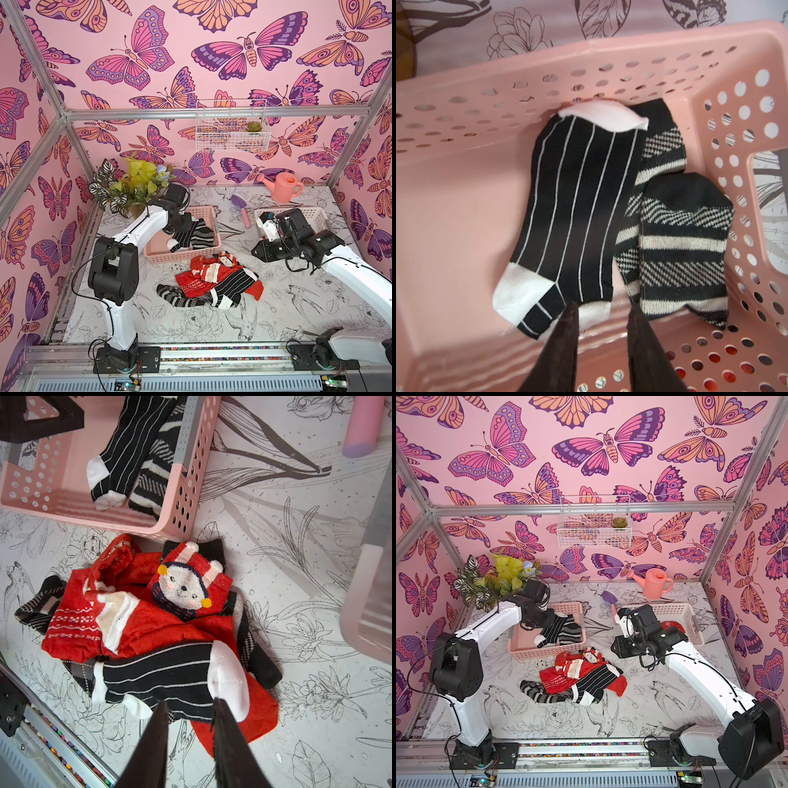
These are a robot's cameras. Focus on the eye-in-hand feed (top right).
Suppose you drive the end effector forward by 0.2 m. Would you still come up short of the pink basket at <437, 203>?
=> No
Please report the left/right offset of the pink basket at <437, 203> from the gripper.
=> Left: 0.125 m
